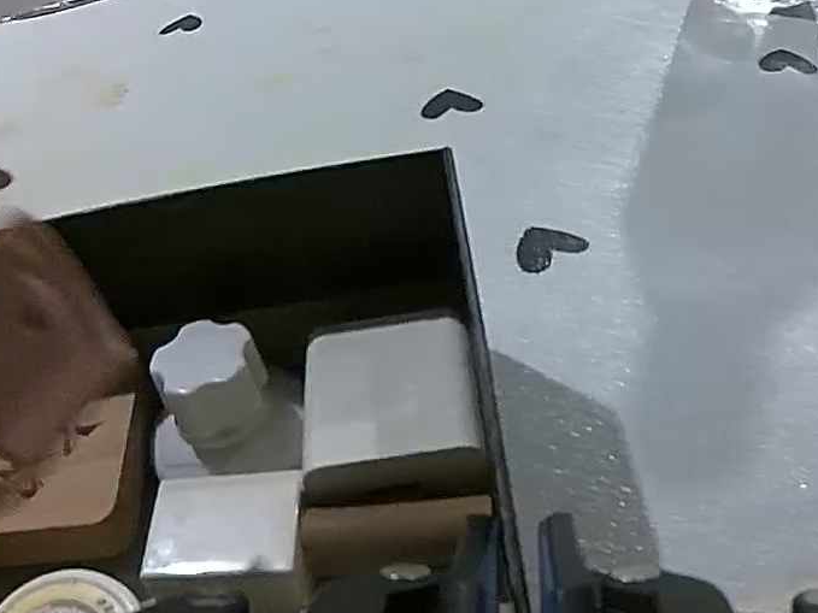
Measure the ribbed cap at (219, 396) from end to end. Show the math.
Actual size ≈ 3.6 cm
Opposite edges: (184, 325), (245, 447)
Size in the image = sqrt((245 - 184)^2 + (447 - 325)^2) = 136 px
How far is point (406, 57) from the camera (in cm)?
41.9
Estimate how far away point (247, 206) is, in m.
0.226
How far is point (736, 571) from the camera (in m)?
0.202
